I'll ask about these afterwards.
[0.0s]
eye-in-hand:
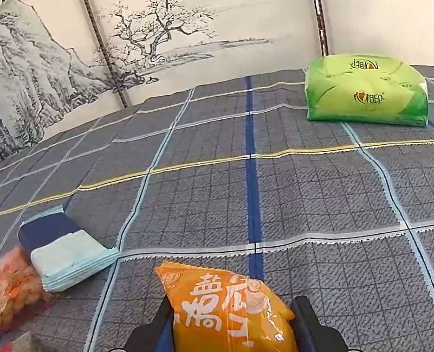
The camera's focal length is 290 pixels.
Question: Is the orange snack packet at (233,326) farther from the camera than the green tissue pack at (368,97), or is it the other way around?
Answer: the green tissue pack

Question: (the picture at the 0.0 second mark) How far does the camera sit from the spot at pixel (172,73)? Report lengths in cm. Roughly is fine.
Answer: 65 cm

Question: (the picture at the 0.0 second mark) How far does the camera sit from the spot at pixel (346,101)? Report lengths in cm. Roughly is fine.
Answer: 27 cm

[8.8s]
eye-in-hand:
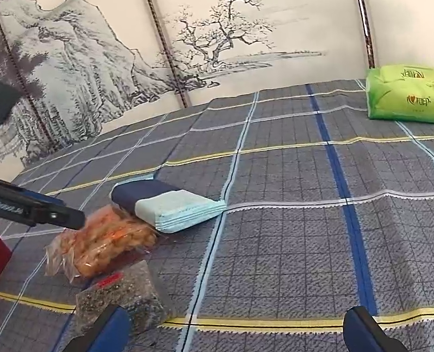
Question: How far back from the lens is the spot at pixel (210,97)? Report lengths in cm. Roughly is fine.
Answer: 75 cm

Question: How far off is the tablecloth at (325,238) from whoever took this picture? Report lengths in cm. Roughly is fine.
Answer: 19 cm

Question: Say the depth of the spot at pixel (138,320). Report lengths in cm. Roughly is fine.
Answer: 15 cm

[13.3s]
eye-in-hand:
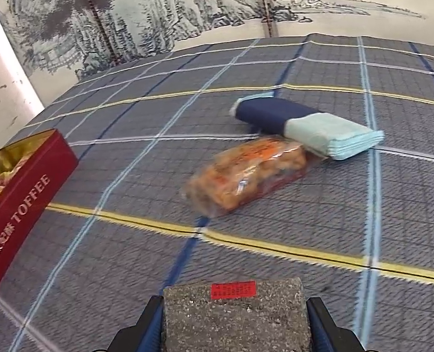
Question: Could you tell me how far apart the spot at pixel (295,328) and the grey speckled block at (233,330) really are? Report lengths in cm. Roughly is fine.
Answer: 2 cm

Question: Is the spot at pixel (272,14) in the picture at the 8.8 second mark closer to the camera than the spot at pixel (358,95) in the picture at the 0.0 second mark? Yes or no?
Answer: no

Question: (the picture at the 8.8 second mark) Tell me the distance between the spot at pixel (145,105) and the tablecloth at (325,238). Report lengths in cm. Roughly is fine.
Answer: 71 cm

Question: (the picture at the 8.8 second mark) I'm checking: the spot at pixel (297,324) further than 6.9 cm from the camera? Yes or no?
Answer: yes

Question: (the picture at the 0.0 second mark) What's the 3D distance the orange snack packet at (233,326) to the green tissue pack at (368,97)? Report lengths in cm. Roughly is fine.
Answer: 26 cm

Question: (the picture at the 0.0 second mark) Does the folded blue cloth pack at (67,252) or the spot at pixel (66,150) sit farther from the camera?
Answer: the spot at pixel (66,150)

